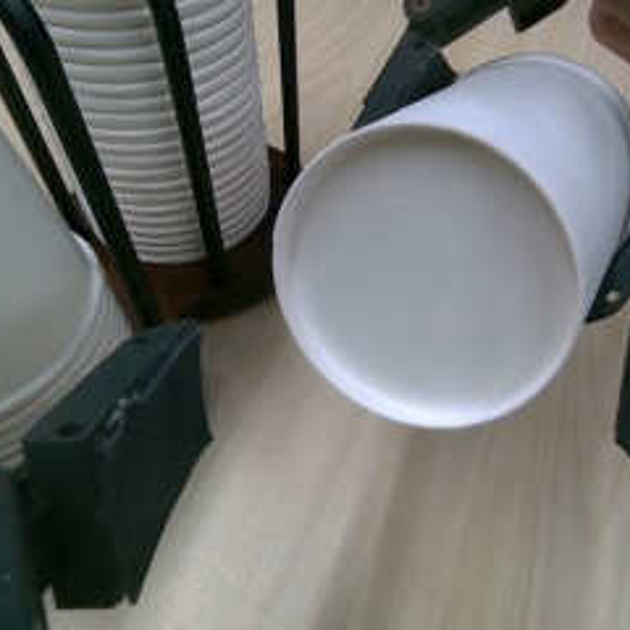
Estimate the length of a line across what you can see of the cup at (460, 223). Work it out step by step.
Actual size: about 5.0 cm
Opposite edges: (402, 110), (545, 385)
Size in the image = sqrt((545 - 402)^2 + (385 - 110)^2) = 310 px
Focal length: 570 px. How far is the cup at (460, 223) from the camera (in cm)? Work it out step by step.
Depth = focal length * actual size / size in the image = 570 * 5.0 / 310 = 9.2 cm
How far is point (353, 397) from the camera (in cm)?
10.9
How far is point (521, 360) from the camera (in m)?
0.097
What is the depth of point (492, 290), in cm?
9.5
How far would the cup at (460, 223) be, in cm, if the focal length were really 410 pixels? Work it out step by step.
Depth = focal length * actual size / size in the image = 410 * 5.0 / 310 = 6.6 cm
